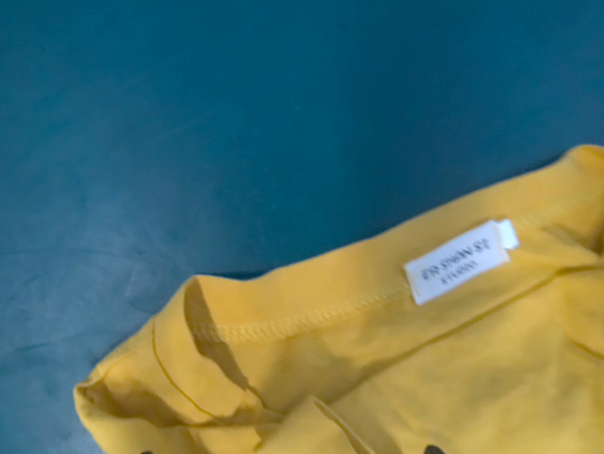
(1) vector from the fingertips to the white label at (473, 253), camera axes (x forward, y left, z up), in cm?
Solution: (3.5, -7.2, 5.0)
